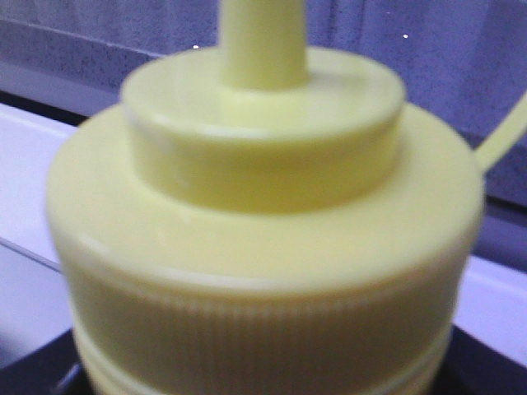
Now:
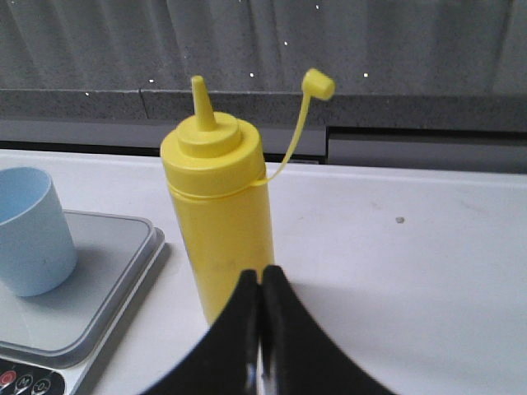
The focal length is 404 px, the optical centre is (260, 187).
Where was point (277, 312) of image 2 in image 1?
on the gripper
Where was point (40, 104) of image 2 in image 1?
[27, 46]
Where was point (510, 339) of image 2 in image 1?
out of view
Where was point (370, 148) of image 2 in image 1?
[523, 235]
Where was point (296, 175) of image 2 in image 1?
hidden
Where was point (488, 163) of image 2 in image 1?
out of view
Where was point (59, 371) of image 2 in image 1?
out of view
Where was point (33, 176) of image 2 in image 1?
out of view
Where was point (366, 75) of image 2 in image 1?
out of view
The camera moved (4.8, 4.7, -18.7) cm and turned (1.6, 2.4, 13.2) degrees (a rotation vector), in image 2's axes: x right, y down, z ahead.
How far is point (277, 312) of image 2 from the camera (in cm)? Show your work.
Match in image 1: it moves with the camera, so can't triangulate
Depth by eye ≈ 8.7 cm
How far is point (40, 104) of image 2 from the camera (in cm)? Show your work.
Match in image 1: (27, 46)
Lens distortion: small
Without the rotation = (27, 46) rotated by (-1.6, -2.4, -13.2) degrees = (-20, 115)
Parallax in x = -20 - 40 = -60 px
Pixels from centre = -20 - 260 = -280 px
Depth = (focal length * move right - pixels from centre * move ahead) / parallax = (404 * 4.8 - (-280) * (-18.7)) / (-60) = (1939.2 - 5236) / (-60) = -3296.8 / (-60) = 54.9 cm
